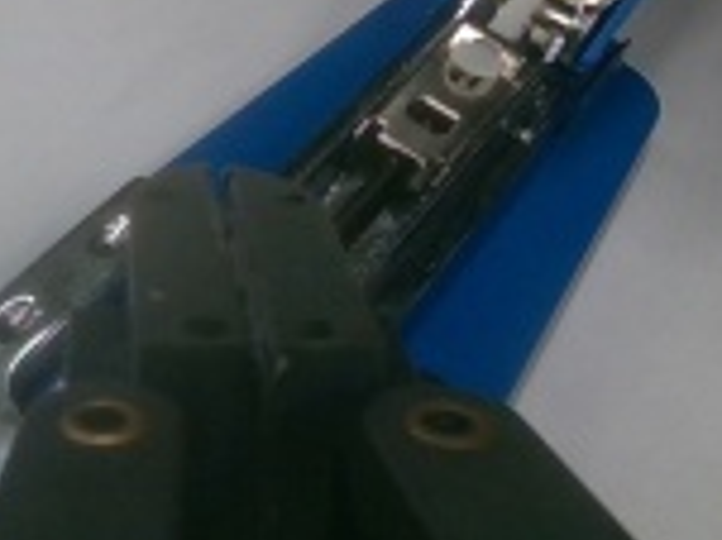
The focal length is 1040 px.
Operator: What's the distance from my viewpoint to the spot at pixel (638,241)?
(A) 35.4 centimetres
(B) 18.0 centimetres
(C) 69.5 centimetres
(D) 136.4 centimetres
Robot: B
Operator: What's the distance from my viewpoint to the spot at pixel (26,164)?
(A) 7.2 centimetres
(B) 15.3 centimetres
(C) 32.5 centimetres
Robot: B
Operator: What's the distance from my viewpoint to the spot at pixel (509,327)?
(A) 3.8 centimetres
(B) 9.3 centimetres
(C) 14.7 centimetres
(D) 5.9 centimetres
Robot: C
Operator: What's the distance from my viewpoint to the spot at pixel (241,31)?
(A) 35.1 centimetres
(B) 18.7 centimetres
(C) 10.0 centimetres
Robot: B
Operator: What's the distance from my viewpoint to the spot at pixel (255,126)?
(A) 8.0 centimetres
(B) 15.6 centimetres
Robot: B
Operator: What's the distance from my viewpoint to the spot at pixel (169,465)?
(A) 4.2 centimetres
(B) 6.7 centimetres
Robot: B
